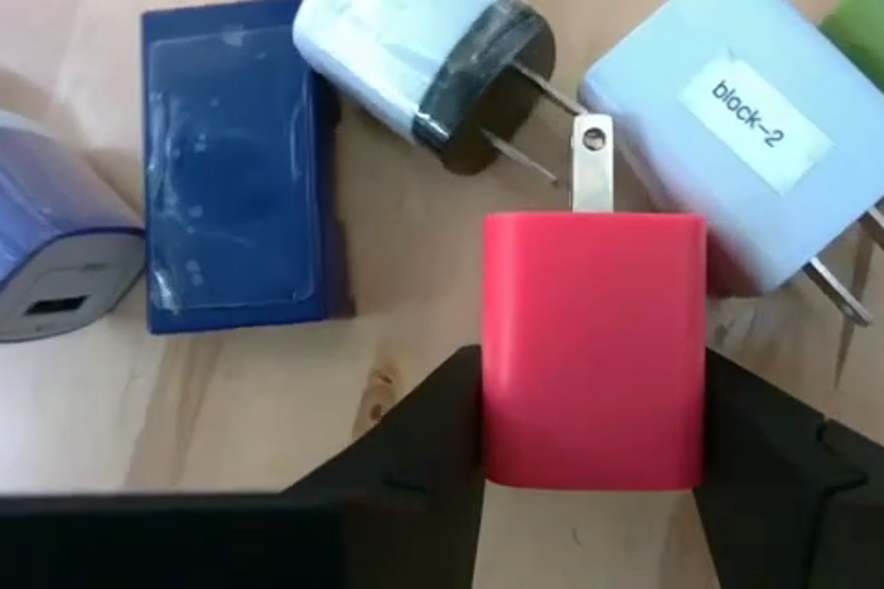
Prompt: From the viewpoint of someone looking back toward the camera, is the dark blue box at x=240, y=107 on their left or right?
a. left
b. right
Response: b

Prompt: If you stood in front of the camera, facing it, which way, left or right, would you turn your head to look straight at the dark blue box at x=240, y=107?
a. right
b. left
Response: a

